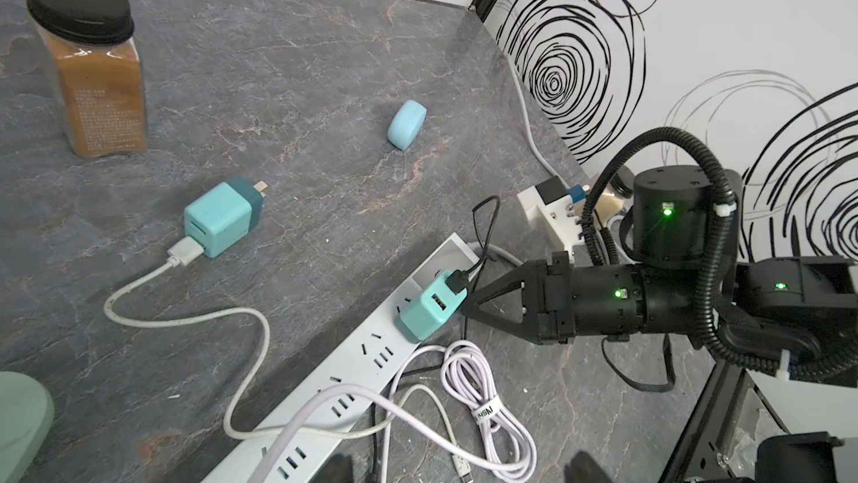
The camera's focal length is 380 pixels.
Looking down the gripper's axis, the fingertips are behind the small teal cube charger at (406,125) by 364 mm.
Looking down the gripper's axis, the fingertips are behind the white power strip at (364,360) by 147 mm.
Looking down the gripper's axis, the fingertips are behind the teal adapter at (429,310) by 158 mm.
The sideways correction needed to align the end effector with the white power strip at (364,360) is 66 mm left.
The teal adapter at (429,310) is positioned to the gripper's left.
In its own frame, the gripper should go toward the small teal cube charger at (406,125) by 56 mm left and 11 mm up.
